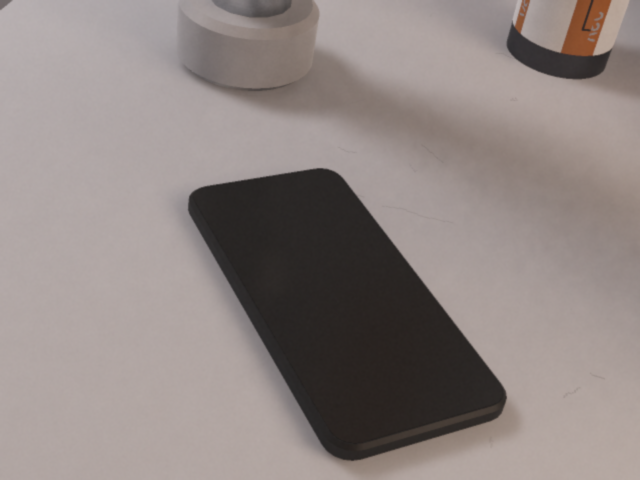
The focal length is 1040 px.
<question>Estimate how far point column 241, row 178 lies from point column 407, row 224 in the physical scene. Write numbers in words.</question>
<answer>eight centimetres</answer>
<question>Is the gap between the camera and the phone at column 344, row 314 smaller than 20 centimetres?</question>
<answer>no</answer>
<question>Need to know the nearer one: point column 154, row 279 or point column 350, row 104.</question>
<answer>point column 154, row 279</answer>
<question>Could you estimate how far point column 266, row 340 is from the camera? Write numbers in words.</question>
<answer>thirty-eight centimetres</answer>
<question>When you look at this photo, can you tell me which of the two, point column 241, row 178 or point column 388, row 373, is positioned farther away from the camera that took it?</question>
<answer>point column 241, row 178</answer>
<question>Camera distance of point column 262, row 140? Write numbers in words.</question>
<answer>forty-nine centimetres</answer>
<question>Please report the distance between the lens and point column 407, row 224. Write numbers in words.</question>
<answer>forty-five centimetres</answer>
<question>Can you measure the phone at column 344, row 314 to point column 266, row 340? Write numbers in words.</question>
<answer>three centimetres</answer>
